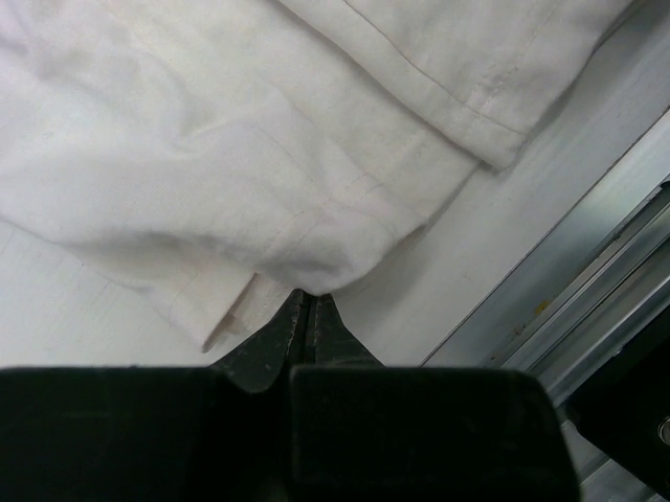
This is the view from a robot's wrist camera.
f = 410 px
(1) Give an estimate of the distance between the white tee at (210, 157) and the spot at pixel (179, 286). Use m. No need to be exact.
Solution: Best guess: 0.05 m.
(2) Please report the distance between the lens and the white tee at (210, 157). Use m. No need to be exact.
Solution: Its depth is about 0.14 m.
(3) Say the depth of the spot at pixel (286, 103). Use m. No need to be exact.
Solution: Estimated at 0.15 m.
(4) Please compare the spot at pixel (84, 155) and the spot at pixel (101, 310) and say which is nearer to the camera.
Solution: That would be the spot at pixel (84, 155).
